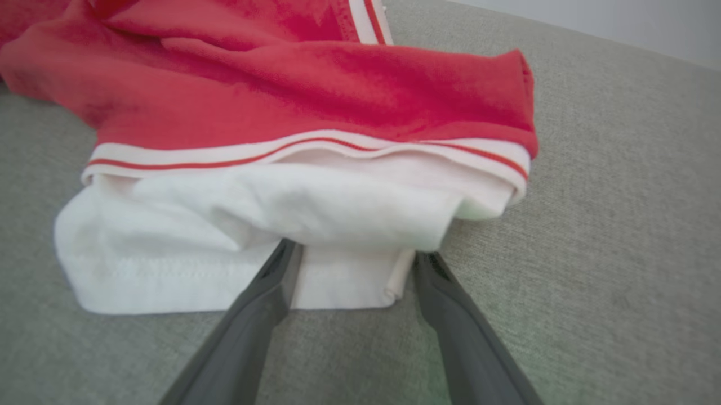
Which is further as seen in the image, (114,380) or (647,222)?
(647,222)

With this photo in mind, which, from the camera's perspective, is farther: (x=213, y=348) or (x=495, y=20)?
(x=495, y=20)

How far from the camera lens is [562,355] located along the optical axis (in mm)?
87

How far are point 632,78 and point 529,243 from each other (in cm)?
18.0

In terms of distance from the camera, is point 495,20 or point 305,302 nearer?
point 305,302

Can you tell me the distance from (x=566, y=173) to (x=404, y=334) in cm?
10.5

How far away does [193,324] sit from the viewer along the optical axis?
90 millimetres

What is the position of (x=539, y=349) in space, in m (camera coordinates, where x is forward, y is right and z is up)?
(0.088, 0.059, -0.048)

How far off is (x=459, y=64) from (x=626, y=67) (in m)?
0.201

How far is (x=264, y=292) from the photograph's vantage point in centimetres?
7.5

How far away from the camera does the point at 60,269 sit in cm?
9.8

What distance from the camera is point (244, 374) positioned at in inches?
2.49

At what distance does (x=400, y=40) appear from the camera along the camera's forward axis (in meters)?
0.181

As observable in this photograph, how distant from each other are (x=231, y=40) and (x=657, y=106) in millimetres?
254

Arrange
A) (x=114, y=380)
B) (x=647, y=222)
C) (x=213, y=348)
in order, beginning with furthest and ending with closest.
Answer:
(x=647, y=222) → (x=114, y=380) → (x=213, y=348)

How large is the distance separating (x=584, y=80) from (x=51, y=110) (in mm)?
309

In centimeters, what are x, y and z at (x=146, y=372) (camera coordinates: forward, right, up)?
(8.4, -6.7, -5.4)

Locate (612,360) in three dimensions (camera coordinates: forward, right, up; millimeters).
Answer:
(87, 84, -53)

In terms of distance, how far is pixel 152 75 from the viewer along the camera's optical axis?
0.121 metres

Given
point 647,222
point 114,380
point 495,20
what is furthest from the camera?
point 495,20

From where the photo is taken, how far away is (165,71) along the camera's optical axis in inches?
4.89

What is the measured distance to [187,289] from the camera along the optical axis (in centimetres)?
9.0

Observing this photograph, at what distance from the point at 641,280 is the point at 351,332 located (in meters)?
0.112
